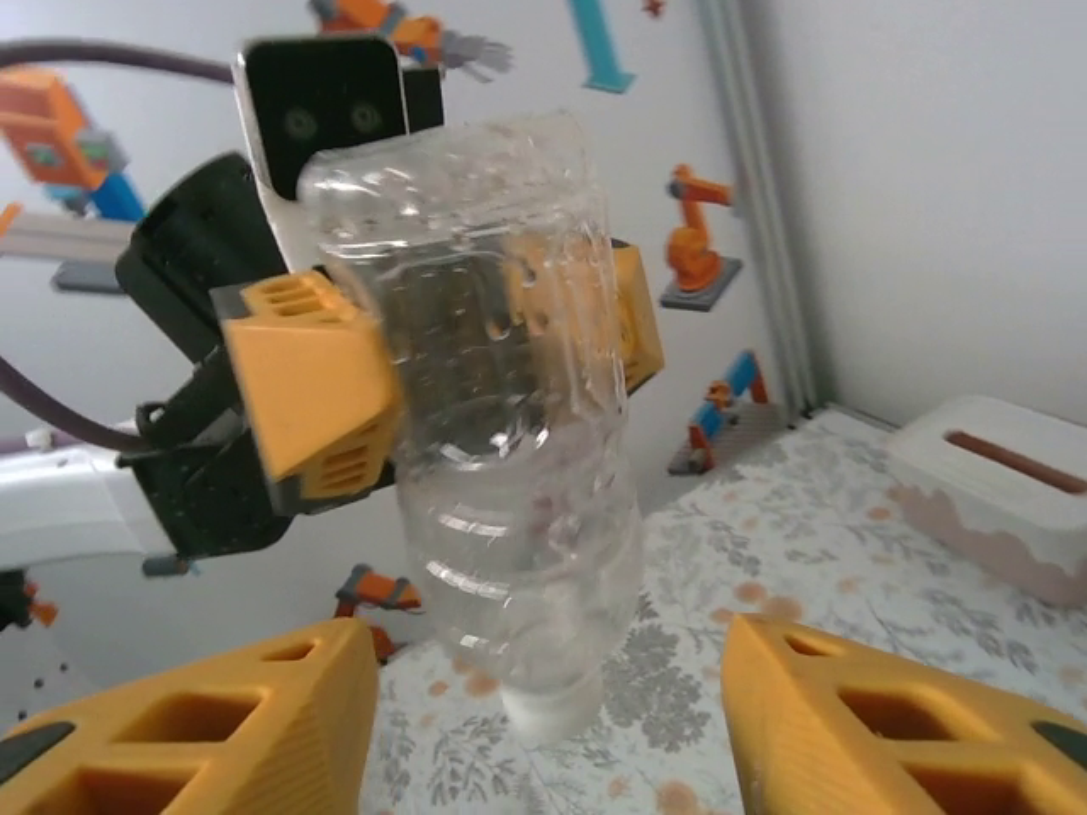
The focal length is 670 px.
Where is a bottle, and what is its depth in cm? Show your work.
Position in the image: (503, 408)
Edge pixels: (395, 459), (626, 389)
Span in pixels = √((626 - 395)² + (459 - 389)²) = 241 px
Actual span ≈ 5.2 cm
Depth = focal length · actual span / span in pixels = 670 · 5.2 / 241 = 14.5 cm
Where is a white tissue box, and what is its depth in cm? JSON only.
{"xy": [1002, 493], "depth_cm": 55.2}
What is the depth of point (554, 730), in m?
0.190
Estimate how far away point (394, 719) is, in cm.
69.0
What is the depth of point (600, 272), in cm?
13.6
